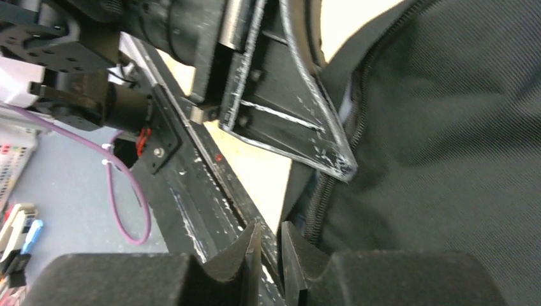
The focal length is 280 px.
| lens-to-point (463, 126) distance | 157 mm |
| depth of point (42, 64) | 206 mm |
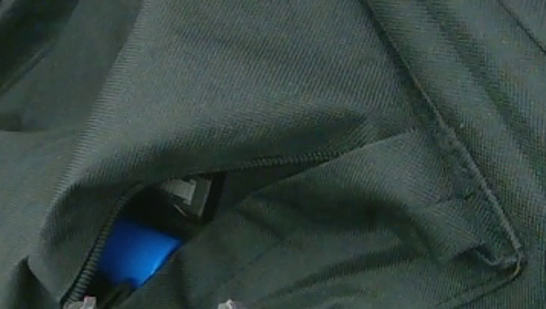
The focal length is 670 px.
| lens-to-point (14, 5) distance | 284 mm |
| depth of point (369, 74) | 201 mm |
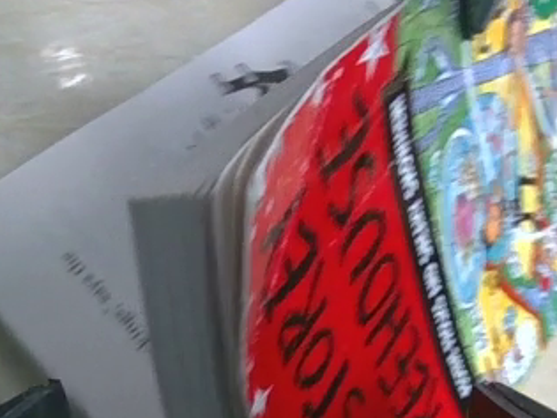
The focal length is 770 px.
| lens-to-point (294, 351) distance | 128 mm |
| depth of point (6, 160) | 204 mm |
